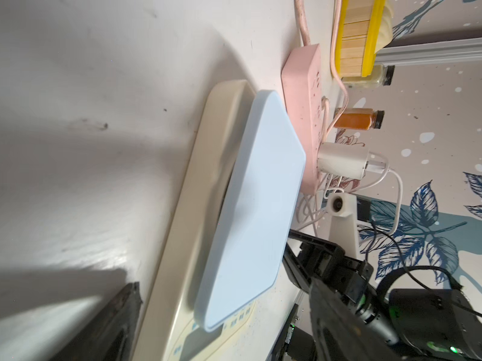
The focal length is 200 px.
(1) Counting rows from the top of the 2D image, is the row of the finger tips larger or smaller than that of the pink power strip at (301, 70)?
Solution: The row number is larger for the finger tips.
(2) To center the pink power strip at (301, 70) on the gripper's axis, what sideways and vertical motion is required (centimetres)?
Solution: Move 7.2 centimetres right and 8.5 centimetres up.
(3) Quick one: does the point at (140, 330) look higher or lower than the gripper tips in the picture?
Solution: In the picture, the point at (140, 330) appears lower than the gripper tips.
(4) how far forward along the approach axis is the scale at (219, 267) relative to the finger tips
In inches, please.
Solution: Estimated 0.2 inches.
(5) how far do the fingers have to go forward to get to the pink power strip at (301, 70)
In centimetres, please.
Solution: About 13.9 centimetres.
